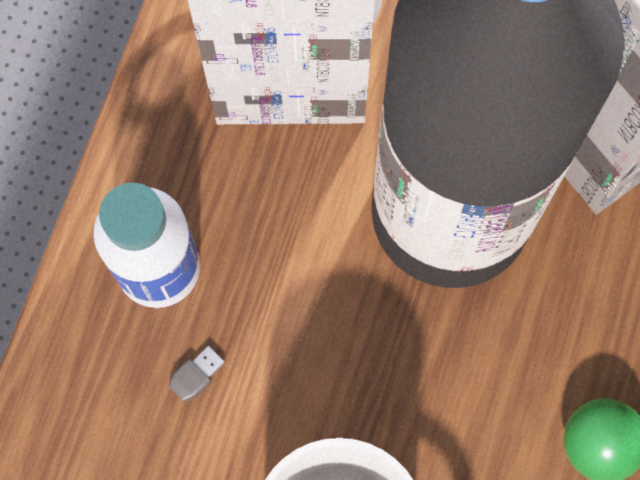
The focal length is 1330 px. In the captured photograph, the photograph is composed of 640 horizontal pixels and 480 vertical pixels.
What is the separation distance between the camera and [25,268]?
153.9 centimetres

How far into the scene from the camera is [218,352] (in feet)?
2.32

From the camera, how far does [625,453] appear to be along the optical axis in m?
0.65

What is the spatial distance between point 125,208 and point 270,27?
10.8 cm

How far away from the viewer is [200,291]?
716 millimetres

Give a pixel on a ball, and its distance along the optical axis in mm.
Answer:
[604,440], 653 mm

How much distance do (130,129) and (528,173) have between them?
287 millimetres

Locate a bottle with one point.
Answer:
(147, 245)

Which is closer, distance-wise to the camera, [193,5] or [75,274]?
[193,5]

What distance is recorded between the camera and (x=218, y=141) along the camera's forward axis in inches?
29.04

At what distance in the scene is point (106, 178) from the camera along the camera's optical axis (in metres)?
0.73

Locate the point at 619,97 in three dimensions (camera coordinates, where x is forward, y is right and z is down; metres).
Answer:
(0.605, 0.136, -0.065)

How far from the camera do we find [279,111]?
2.364ft

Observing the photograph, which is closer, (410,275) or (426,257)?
(426,257)

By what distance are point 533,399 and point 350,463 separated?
0.11 metres

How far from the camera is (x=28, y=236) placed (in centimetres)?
154.9

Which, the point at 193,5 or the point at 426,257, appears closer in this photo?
the point at 193,5

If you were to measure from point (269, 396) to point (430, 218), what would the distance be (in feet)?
0.51

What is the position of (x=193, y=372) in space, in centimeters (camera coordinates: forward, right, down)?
(69.5, -6.6, 6.9)
